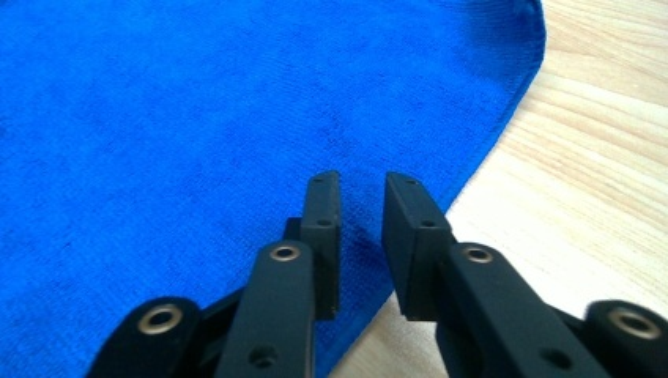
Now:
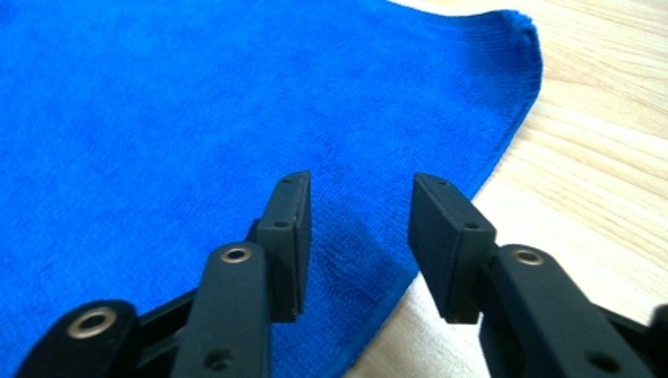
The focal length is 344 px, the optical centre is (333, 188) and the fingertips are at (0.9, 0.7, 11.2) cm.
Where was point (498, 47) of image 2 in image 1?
[501, 18]
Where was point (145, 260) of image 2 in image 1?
[161, 236]
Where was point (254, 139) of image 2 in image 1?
[261, 116]
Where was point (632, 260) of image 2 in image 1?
[631, 224]
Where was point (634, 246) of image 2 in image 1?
[633, 210]
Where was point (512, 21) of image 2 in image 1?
out of view
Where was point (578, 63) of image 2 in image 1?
[581, 33]
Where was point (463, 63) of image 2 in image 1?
[466, 36]
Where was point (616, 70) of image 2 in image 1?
[618, 38]
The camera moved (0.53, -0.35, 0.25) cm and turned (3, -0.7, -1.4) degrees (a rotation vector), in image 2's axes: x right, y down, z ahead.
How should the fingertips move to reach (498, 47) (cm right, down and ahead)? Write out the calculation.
Match in image 1: (501, 18)
Lens distortion: small
Without the rotation = (501, 18) rotated by (-3, 0.7, 1.4) degrees = (506, 43)
Parallax in x = 506 - 498 = 8 px, too small to triangulate
Depth ≈ 17.1 cm
Right of the camera = (x - centre x) × depth / focal length = (498 - 333) × 17.1 / 344 = 8.2 cm
Down from the camera = (y - centre y) × depth / focal length = (47 - 188) × 17.1 / 344 = -7.0 cm
From the fingertips = (right, down, depth) - fingertips = (8.2, -7.0, 17.1) - (0.9, 0.7, 11.2) = (7.3, -7.7, 5.9) cm
Between the fingers? no
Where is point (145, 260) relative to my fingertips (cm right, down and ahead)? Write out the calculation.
Match in image 1: (161, 236)
Lens distortion: small
Without the rotation = (161, 236) rotated by (-3, 0.7, 1.4) degrees = (163, 250)
Parallax in x = 163 - 145 = 18 px
Pixels from centre = 163 - 333 = -170 px
Depth = (focal length × move right - pixels from centre × move ahead) / parallax = (344 × 0.53 - (-170) × 0.25) / 18 = (182.32 - (-42.5)) / 18 = 224.82 / 18 = 12.5 cm
Right of the camera = (x - centre x) × depth / focal length = (145 - 333) × 12.5 / 344 = -6.8 cm
Down from the camera = (y - centre y) × depth / focal length = (260 - 188) × 12.5 / 344 = 2.6 cm
From the fingertips = (right, down, depth) - fingertips = (-6.8, 2.6, 12.5) - (0.9, 0.7, 11.2) = (-7.7, 1.9, 1.3) cm
Between the fingers? no
